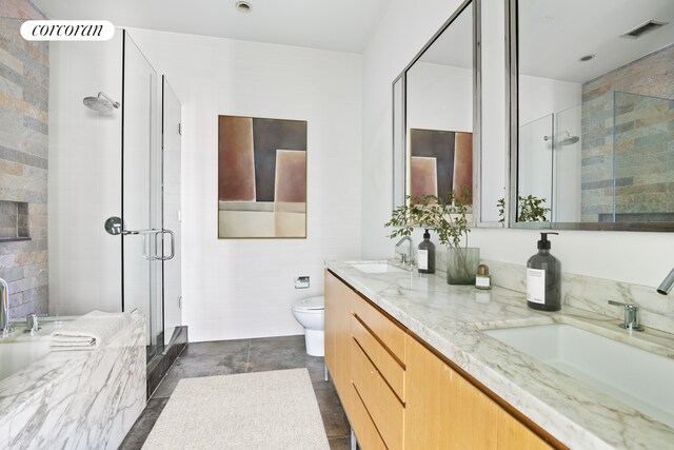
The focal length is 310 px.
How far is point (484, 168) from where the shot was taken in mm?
1391

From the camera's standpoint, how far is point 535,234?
3.78 ft

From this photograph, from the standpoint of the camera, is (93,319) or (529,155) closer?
(529,155)

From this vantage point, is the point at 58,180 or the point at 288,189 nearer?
the point at 58,180

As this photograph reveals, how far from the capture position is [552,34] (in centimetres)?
105

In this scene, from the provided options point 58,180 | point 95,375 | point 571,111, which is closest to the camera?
point 571,111

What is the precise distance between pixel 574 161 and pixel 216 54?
9.84 feet

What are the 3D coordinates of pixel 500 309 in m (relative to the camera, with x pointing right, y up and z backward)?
(0.50, -0.26, -0.96)

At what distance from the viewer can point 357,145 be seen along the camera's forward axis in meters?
3.18

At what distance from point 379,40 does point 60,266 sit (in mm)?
2834

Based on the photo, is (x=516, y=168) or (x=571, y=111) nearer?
(x=571, y=111)

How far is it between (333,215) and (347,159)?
1.90 feet

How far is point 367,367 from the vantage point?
4.13 feet

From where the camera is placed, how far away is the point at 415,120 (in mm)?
2020

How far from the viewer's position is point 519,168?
1.18m

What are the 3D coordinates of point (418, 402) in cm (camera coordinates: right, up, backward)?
(22, -47, -84)

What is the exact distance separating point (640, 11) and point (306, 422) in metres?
2.10

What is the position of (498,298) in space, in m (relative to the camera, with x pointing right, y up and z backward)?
(0.56, -0.26, -1.10)

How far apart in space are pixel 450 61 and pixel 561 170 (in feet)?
3.04

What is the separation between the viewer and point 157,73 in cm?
269

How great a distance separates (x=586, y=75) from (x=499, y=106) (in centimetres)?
36

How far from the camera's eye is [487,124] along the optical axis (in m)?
1.37

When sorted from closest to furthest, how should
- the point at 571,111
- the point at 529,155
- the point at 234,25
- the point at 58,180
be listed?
the point at 571,111 → the point at 529,155 → the point at 58,180 → the point at 234,25
